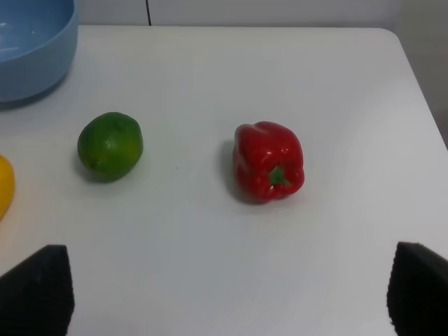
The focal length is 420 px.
How big is the sideways gap from the hand to the lime near (109, 145), and which way? Roughly is fine.
Answer: 121mm to the left, roughly.
Would moving the gripper 700mm in its pointing direction leave it still before the lime near (109, 145)? Return a boolean.
Answer: False
